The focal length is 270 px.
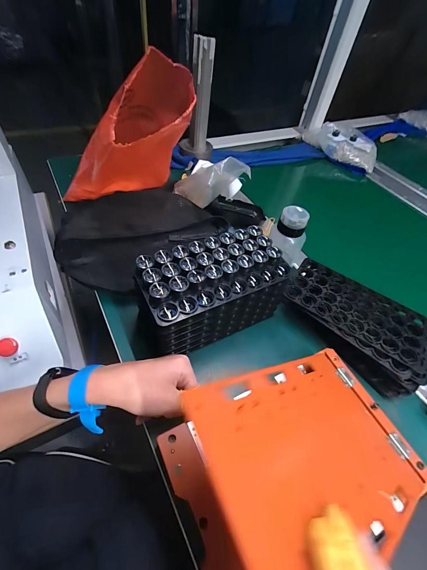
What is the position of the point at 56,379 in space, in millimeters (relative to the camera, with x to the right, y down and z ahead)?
(-172, 103, 298)

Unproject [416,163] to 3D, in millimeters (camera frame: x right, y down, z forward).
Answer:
(862, -517, 1151)

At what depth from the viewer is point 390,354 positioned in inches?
14.07

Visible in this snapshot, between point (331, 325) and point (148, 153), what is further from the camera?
point (148, 153)

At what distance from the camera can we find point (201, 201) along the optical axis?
591 mm

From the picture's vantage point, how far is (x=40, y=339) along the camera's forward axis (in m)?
0.460

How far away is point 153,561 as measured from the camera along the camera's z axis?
0.342 m

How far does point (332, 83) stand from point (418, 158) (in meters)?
0.575

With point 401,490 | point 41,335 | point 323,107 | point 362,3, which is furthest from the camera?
point 323,107

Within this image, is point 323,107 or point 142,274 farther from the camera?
point 323,107

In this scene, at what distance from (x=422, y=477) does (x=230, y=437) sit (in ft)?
0.773

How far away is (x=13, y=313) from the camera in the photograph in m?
0.445

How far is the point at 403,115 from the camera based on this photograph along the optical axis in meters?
1.061

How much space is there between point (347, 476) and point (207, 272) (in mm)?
240

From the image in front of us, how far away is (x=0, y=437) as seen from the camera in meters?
0.290

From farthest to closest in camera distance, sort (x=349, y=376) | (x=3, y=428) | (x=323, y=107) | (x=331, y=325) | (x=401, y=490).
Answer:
(x=323, y=107), (x=331, y=325), (x=349, y=376), (x=3, y=428), (x=401, y=490)

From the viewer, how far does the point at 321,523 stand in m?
0.184

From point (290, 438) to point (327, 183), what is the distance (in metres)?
0.825

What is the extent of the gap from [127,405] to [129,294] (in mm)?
180

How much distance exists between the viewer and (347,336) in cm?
37.5

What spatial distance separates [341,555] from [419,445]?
10.06 inches

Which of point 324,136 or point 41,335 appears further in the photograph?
point 324,136

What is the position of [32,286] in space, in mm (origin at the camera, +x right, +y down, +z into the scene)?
(-308, 3, 460)
